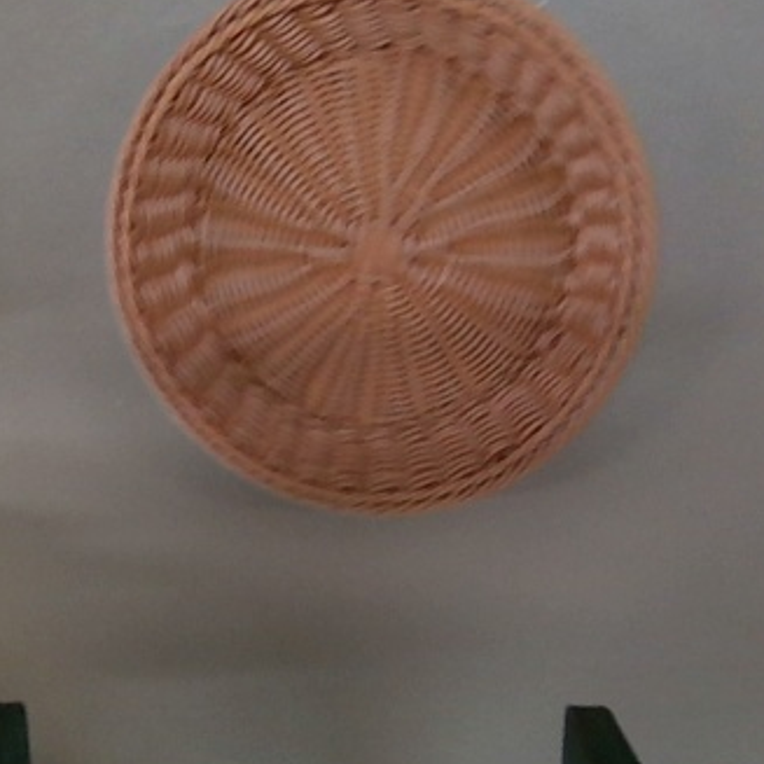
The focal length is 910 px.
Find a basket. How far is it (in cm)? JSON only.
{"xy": [382, 232], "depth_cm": 52.1}
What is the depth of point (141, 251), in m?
0.506
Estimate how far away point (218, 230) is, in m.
0.529
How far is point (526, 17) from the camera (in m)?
0.441
